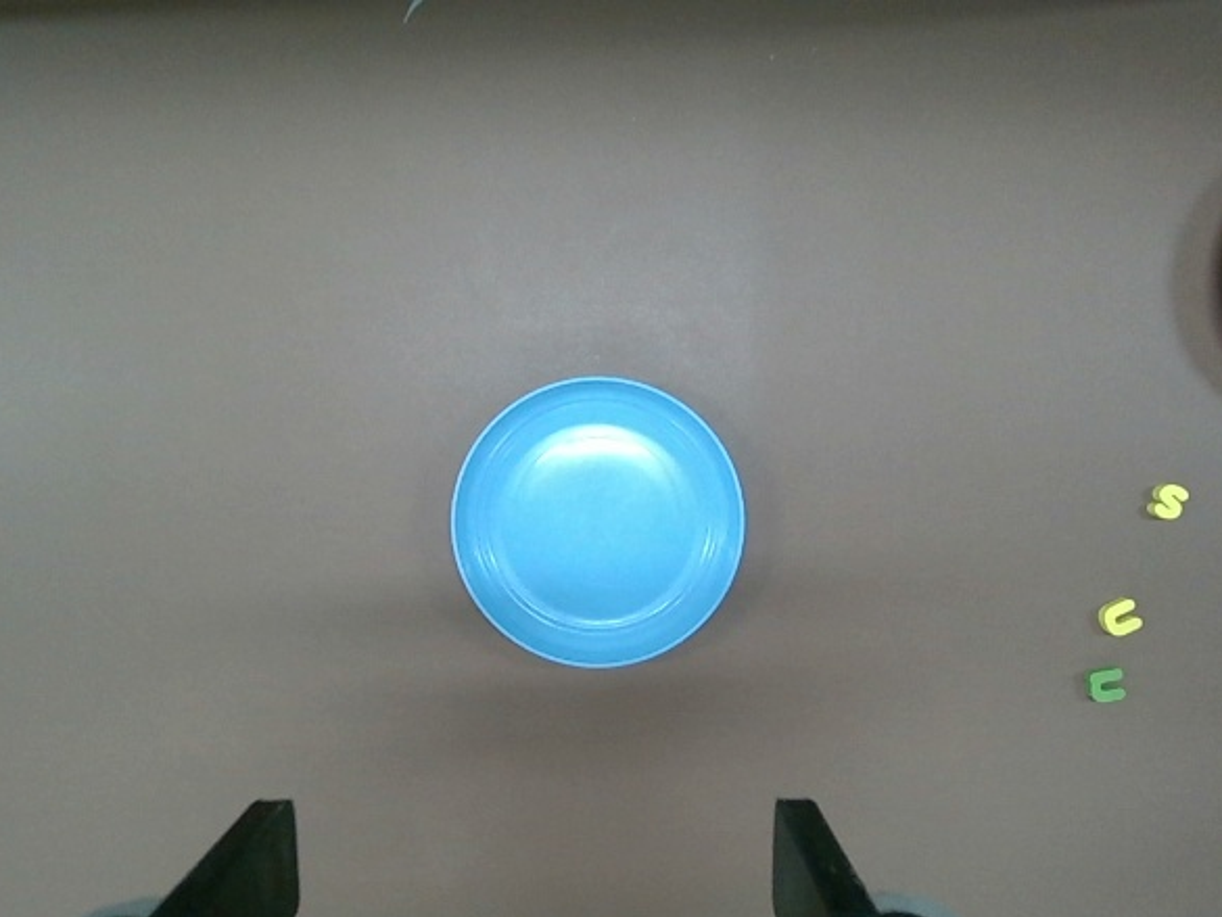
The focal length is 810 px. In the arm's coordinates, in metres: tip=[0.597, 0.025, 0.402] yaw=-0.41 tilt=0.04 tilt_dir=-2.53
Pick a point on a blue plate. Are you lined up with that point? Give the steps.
Blue plate: pixel (598, 525)
Where the gripper would land: (586, 530)
Error right in the image ≈ 0.009 m
Error up in the image ≈ 0.003 m
Image right, in the arm's axes = (cos(yaw), sin(yaw)) = (cos(-0.41), sin(-0.41)) = (0.917, -0.399)
Image up, in the arm's axes = (-sin(yaw), cos(yaw)) = (0.399, 0.917)
Move = error right * image right + error up * image up = 0.009 * (0.917, -0.399) + 0.003 * (0.399, 0.917) = (0.009, -0.001) m
Goal = tip + move = (0.597, 0.025) + (0.009, -0.001) = (0.606, 0.024) m
Length of the move = sqrt(0.009^2 + (-0.001)^2) = 0.009 m
Lined up (within 0.02 m)? 0.009 < 0.02, so yes
